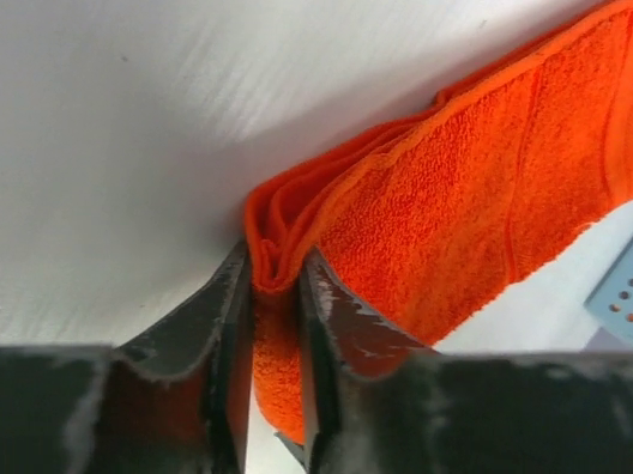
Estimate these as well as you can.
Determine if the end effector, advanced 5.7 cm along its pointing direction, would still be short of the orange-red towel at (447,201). no
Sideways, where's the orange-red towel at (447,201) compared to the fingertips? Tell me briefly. 6.3 cm right to line up with the orange-red towel at (447,201).
